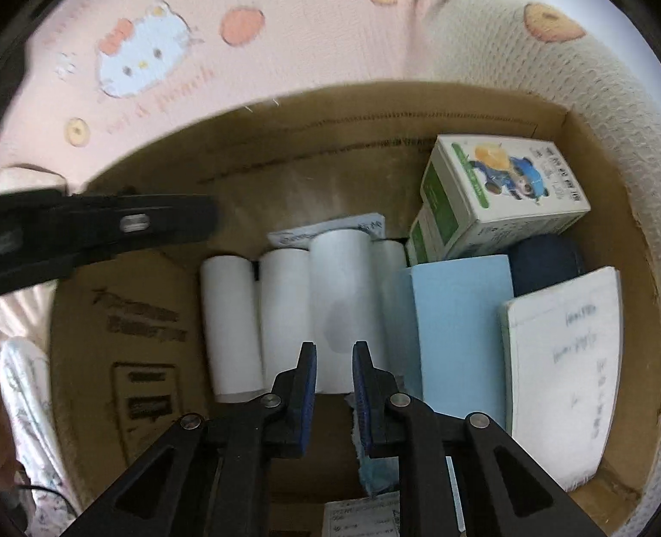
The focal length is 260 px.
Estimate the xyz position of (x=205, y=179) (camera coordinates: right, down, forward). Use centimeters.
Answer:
(-7.1, -5.1, 13.3)

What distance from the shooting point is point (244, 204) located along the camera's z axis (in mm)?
156

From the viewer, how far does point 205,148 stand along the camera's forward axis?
0.381 feet

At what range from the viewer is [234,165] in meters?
0.130

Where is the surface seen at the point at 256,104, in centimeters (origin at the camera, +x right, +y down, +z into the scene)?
(-3.5, -7.8, 10.4)

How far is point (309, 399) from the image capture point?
0.075 meters

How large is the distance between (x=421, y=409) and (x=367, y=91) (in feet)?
0.436

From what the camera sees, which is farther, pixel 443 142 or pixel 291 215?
pixel 291 215

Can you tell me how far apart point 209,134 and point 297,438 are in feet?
0.440

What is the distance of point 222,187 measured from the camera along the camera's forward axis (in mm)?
141

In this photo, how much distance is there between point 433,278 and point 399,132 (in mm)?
80

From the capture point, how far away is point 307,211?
17.2cm

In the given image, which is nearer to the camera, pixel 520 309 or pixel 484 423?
pixel 484 423

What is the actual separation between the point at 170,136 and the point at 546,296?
19.5 centimetres

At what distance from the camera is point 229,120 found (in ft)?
0.351

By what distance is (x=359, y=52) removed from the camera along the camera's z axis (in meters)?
0.297

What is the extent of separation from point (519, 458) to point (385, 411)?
42mm

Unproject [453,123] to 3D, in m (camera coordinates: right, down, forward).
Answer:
(0.069, -0.082, 0.121)

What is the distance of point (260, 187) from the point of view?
0.147 metres

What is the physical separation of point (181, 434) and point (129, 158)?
0.136m

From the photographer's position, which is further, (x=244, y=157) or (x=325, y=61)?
(x=325, y=61)

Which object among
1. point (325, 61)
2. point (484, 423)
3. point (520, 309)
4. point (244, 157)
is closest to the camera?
point (484, 423)

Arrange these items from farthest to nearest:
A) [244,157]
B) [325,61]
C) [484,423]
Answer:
1. [325,61]
2. [244,157]
3. [484,423]
